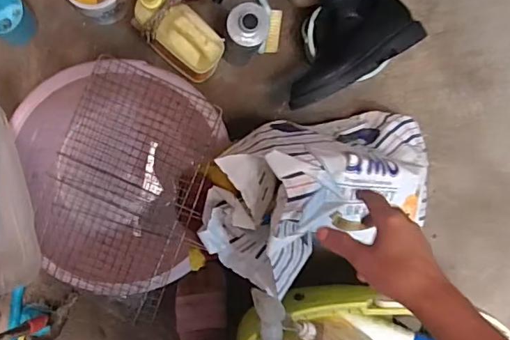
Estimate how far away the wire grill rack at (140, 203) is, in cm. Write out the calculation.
Edge pixels: (162, 78), (103, 298)
Real size ≈ 35.9 cm
Apparent size = √((162 - 103)² + (298 - 78)²) = 228 px
Focal length ≈ 500 px
Distance from the camera = focal length × real size / apparent size = 500 × 35.9 / 228 = 78.7 cm
